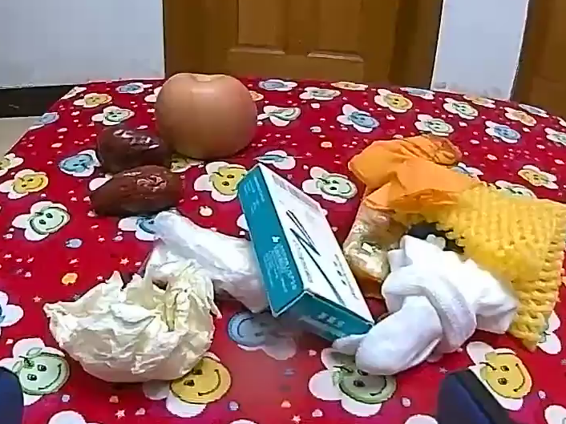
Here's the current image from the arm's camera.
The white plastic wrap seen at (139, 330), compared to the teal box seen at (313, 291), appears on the left side in the image.
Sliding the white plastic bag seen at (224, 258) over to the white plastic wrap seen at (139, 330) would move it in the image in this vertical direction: down.
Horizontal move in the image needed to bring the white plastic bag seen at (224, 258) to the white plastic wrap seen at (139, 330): left.
